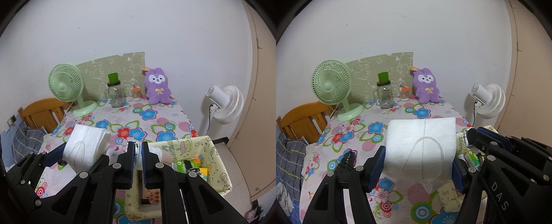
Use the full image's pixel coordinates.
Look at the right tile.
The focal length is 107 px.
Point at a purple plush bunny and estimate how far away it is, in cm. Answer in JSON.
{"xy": [427, 86], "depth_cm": 54.6}
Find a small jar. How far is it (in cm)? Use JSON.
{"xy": [404, 94], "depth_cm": 58.7}
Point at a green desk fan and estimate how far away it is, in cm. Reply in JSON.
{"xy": [333, 86], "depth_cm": 32.5}
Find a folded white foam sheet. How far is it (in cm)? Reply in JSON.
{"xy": [421, 146], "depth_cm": 9.7}
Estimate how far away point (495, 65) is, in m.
0.674
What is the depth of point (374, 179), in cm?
7.1
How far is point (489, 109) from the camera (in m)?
0.601
